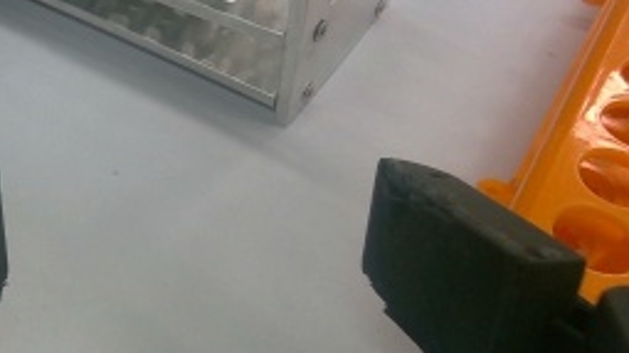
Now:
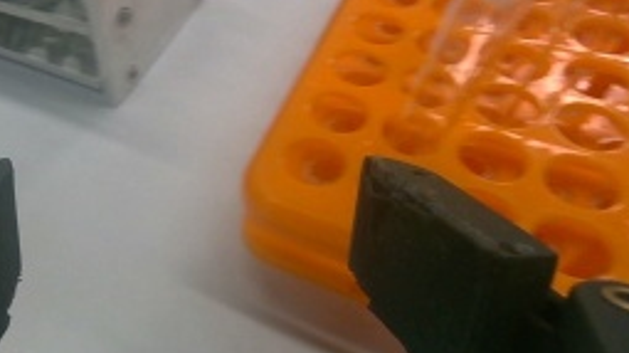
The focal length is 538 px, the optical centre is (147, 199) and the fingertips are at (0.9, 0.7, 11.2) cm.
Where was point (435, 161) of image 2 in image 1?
out of view
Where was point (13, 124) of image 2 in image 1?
[170, 135]
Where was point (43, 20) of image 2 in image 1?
[226, 24]
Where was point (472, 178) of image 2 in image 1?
out of view
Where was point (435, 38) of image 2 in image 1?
out of view
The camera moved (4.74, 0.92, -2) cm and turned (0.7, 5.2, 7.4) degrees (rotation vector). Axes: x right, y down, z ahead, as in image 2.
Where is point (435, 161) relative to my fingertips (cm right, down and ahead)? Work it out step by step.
Match in image 1: out of view, so can't triangulate
Estimated depth ≈ 15.3 cm
Right of the camera = (x - centre x) × depth / focal length = (435 - 147) × 15.3 / 538 = 8.2 cm
Down from the camera = (y - centre y) × depth / focal length = (161 - 199) × 15.3 / 538 = -1.1 cm
From the fingertips = (right, down, depth) - fingertips = (8.2, -1.1, 15.3) - (0.9, 0.7, 11.2) = (7.3, -1.8, 4.1) cm
If I closed now, would that point be between the fingertips? no
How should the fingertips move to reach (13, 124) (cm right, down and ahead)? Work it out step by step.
Match in image 1: (170, 135)
Lens distortion: small
Without the rotation = (170, 135) rotated by (-0.7, -5.2, -7.4) degrees = (113, 142)
Disparity in x = 113 - 13 = 100 px
Pixels from centre = 113 - 147 = -34 px
Depth = (focal length × move right - pixels from centre × move ahead) / disparity = (538 × 4.74 - (-34) × (-2)) / 100 = (2550.12 - 68) / 100 = 2482.12 / 100 = 24.8 cm
Right of the camera = (x - centre x) × depth / focal length = (13 - 147) × 24.8 / 538 = -6.2 cm
Down from the camera = (y - centre y) × depth / focal length = (124 - 199) × 24.8 / 538 = -3.5 cm
From the fingertips = (right, down, depth) - fingertips = (-6.2, -3.5, 24.8) - (0.9, 0.7, 11.2) = (-7.1, -4.2, 13.6) cm
If I closed now, would that point be between the fingertips? no
